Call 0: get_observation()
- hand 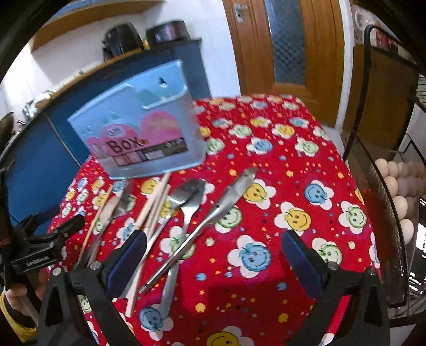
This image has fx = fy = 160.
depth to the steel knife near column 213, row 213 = 17.6 cm.
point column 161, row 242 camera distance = 16.6 cm.
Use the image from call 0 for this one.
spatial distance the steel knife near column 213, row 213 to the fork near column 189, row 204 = 3.2 cm.
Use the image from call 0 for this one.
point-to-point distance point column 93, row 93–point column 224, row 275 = 79.1 cm.
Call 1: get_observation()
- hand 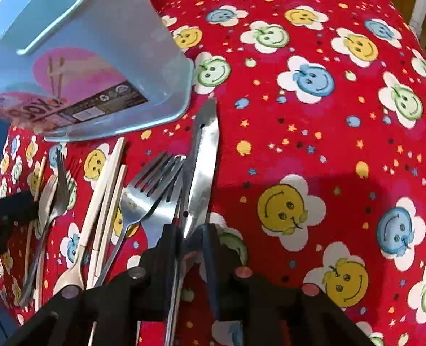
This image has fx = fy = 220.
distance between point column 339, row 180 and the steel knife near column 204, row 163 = 8.1 cm.
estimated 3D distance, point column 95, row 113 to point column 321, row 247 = 16.6 cm.
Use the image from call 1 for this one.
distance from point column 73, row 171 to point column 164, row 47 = 13.6 cm.
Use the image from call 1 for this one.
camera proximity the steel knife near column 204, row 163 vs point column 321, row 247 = Point column 321, row 247.
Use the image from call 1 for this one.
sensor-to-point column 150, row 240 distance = 13.2 cm.
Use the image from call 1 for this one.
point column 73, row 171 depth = 17.3 cm.
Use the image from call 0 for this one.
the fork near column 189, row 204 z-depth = 18.9 cm.
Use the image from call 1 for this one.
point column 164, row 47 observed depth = 12.2 cm.
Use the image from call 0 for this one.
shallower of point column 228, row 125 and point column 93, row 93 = Point column 228, row 125.
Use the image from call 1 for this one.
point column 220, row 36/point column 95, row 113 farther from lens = Point column 220, row 36.
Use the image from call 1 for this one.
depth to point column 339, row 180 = 11.1 cm.
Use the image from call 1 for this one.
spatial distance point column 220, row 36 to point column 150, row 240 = 16.9 cm.
